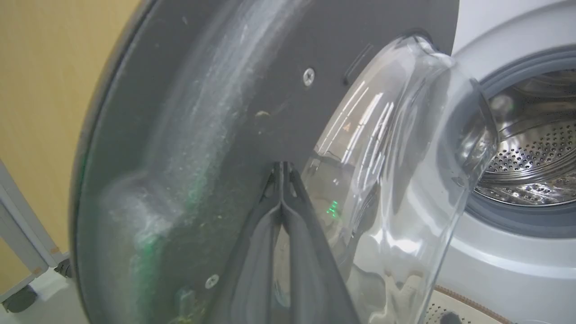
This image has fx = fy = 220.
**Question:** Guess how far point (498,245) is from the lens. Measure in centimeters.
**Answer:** Approximately 43.1cm

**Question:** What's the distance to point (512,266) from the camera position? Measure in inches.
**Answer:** Approximately 16.6in

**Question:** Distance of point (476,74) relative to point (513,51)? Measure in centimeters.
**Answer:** Approximately 5.5cm

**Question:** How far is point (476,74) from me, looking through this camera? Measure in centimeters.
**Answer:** Approximately 35.2cm

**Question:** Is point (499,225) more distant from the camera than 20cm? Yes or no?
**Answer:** Yes

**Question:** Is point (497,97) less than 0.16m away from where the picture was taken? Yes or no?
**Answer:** No

